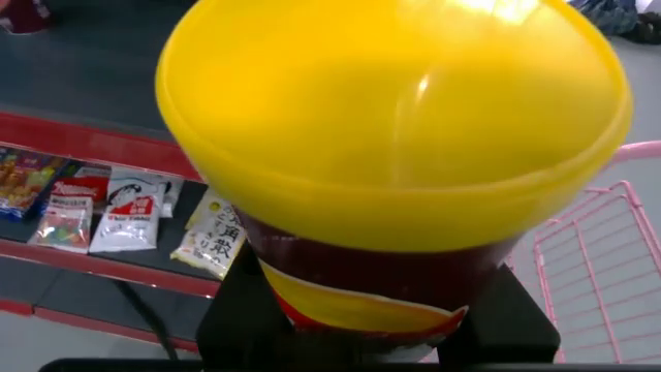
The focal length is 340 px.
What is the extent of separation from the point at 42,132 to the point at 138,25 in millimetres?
229

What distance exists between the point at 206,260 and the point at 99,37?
0.438 m

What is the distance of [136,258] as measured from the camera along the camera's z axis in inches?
28.60

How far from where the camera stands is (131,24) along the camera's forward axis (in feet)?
1.680

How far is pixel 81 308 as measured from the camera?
106.6cm

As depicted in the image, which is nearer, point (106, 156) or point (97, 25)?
point (106, 156)

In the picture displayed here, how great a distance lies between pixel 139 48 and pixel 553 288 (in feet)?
2.821

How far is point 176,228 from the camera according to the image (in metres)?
0.770

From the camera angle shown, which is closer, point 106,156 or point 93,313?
point 106,156

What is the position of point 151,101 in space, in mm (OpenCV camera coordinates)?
(-208, -101, 396)

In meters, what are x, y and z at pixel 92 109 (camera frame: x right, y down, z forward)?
(-0.269, -0.090, 0.385)

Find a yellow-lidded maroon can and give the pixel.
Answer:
[391,124]

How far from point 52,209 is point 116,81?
1.679 feet

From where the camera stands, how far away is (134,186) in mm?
769

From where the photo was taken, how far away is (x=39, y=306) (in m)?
1.061

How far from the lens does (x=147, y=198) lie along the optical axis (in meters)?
0.759

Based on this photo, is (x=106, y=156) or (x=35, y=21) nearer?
(x=106, y=156)

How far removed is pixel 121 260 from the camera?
0.725 meters
